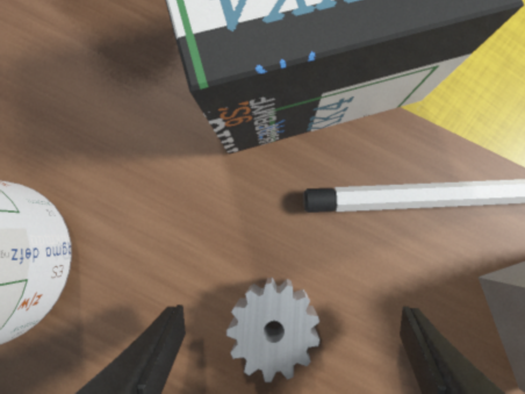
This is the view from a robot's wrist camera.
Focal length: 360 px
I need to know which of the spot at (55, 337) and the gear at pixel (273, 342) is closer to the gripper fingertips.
the gear at pixel (273, 342)
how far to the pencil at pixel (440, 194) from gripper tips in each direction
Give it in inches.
right by 2.0 inches; up by 1.2 inches; forward by 1.1 inches
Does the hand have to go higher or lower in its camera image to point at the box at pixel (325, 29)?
up
